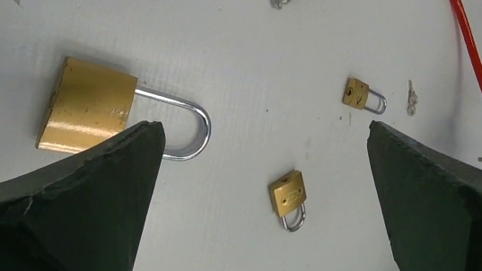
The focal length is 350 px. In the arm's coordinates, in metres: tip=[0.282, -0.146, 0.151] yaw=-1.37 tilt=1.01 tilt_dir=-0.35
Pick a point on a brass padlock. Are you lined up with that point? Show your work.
Brass padlock: at (287, 193)
Where the gripper would land, going straight down: (147, 100)
Offset right in the image ≈ 0.129 m
Offset up in the image ≈ -0.095 m
Image right, in the arm's axes = (cos(yaw), sin(yaw)) = (cos(-1.37), sin(-1.37)) = (0.199, -0.980)
Image up, in the arm's axes = (-sin(yaw), cos(yaw)) = (0.980, 0.199)
Move = offset right × image right + offset up × image up = 0.129 × (0.199, -0.980) + (-0.095) × (0.980, 0.199) = (-0.067, -0.145) m
Goal = tip + move = (0.282, -0.146) + (-0.067, -0.145) = (0.215, -0.291) m
Distance to move = √((-0.067)² + (-0.145)²) = 0.160 m
Lined up (within 0.02 m)? 0.160 ≥ 0.02, so no
